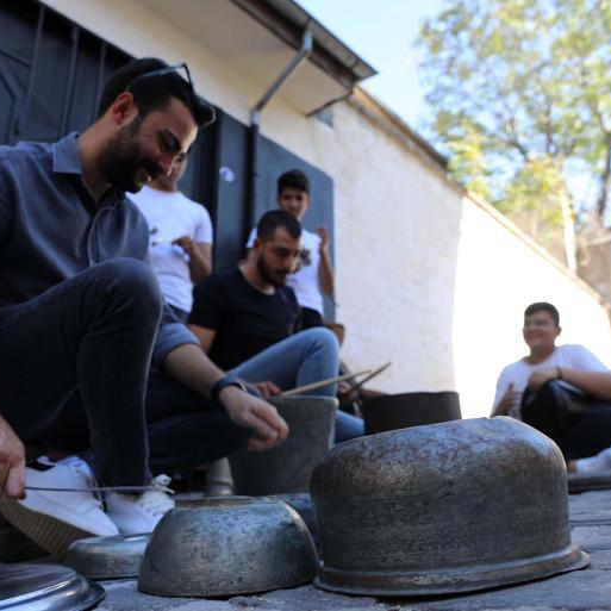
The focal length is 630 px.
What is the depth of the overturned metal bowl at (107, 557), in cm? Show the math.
Edges: (65, 561), (144, 555)
Physical size ≈ 16.8 cm
Apparent size = sqrt((144 - 65)^2 + (561 - 555)^2) = 79 px
Depth = focal length * physical size / apparent size = 630 * 16.8 / 79 = 134.0 cm
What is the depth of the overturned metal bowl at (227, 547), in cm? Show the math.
Edges: (141, 562), (317, 554)
Physical size ≈ 31.1 cm
Apparent size = sqrt((317 - 141)^2 + (562 - 554)^2) = 176 px
Depth = focal length * physical size / apparent size = 630 * 31.1 / 176 = 111.3 cm
